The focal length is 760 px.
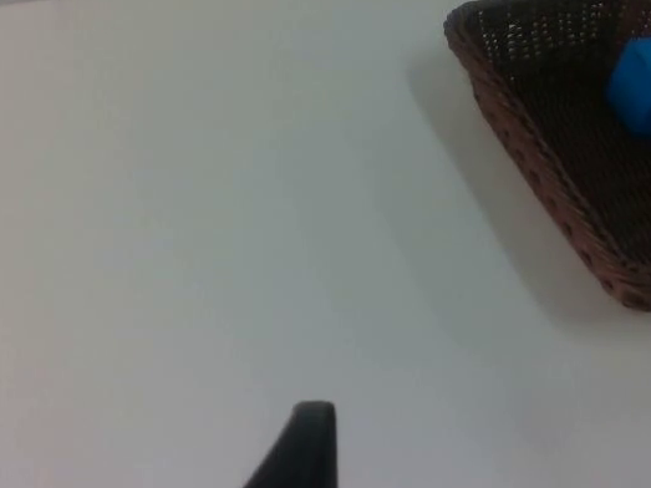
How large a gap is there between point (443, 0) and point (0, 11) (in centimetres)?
40.1

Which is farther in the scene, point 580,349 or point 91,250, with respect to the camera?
point 91,250

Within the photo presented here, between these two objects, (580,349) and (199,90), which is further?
(199,90)

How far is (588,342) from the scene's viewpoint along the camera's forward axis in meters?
0.46

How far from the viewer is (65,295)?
49.3 cm

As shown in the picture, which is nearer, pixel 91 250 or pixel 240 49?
pixel 91 250

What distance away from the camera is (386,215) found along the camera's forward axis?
0.53 m

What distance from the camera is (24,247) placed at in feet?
1.71

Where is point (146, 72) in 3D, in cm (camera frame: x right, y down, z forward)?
(-14.8, -14.2, 64.2)

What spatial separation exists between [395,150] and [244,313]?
0.18 m

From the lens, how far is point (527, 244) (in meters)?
0.51

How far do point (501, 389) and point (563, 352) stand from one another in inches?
1.87

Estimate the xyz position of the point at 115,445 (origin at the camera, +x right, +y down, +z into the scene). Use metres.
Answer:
(-0.115, 0.110, 0.425)

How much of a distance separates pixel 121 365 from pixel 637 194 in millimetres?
361

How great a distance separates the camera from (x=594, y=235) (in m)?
0.43

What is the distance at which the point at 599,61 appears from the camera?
0.62m

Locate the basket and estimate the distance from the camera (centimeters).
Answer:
(514,117), 49.9 centimeters

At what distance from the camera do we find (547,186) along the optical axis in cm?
49.2
